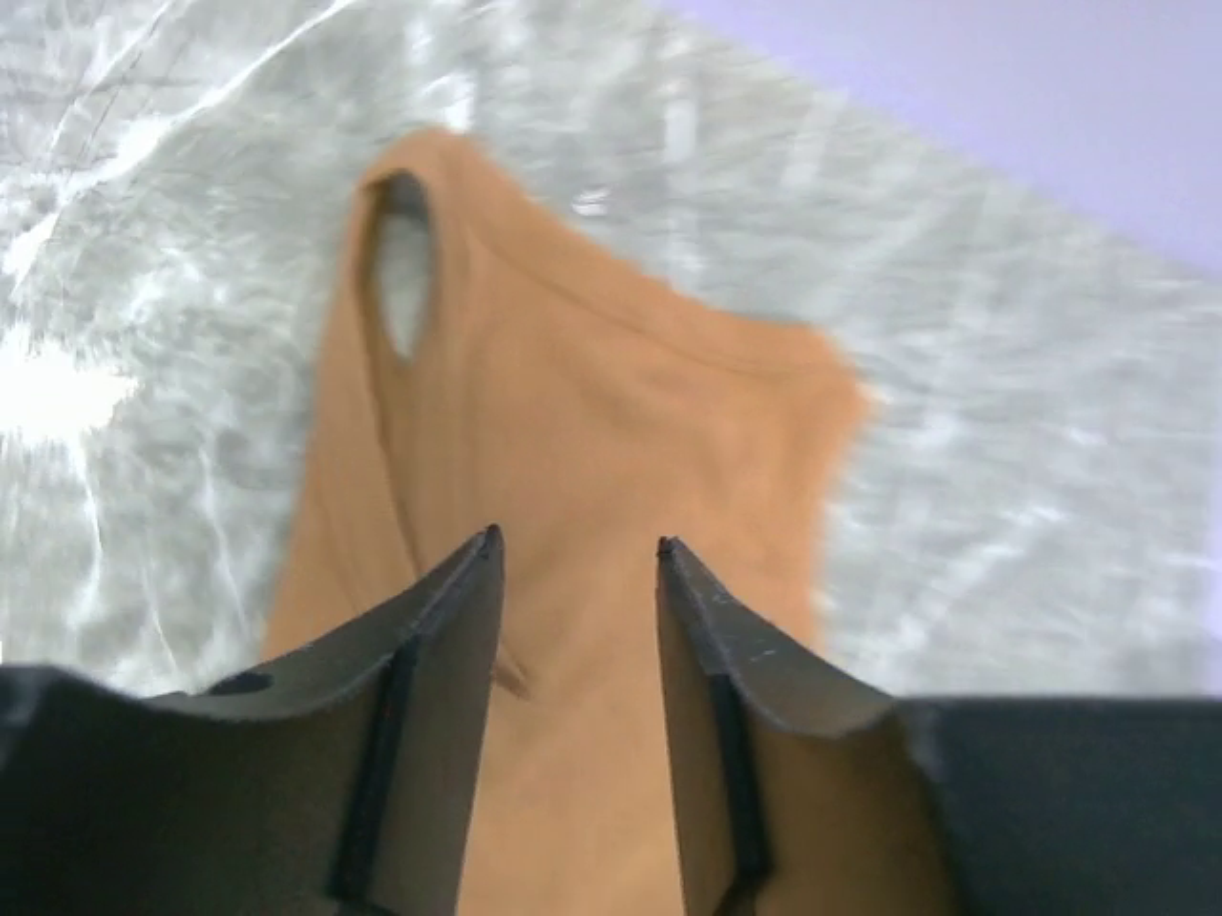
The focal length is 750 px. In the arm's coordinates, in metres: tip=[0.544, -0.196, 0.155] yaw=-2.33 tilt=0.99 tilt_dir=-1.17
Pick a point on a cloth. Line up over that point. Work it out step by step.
Cloth: pixel (579, 409)
Going straight down, the gripper lands at: (393, 505)
Error right in the picture ≈ 0.075 m
Error up in the picture ≈ 0.037 m
Picture right, in the arm's axes = (cos(yaw), sin(yaw)) = (cos(-2.33), sin(-2.33)) = (-0.688, -0.725)
Picture up, in the arm's axes = (-sin(yaw), cos(yaw)) = (0.725, -0.688)
Move = error right × picture right + error up × picture up = 0.075 × (-0.688, -0.725) + 0.037 × (0.725, -0.688) = (-0.025, -0.080) m
Goal = tip + move = (0.544, -0.196) + (-0.025, -0.080) = (0.519, -0.276) m
Distance to move = √((-0.025)² + (-0.080)²) = 0.084 m
Lined up to begin with (within 0.02 m)? 0.084 ≥ 0.02, so no
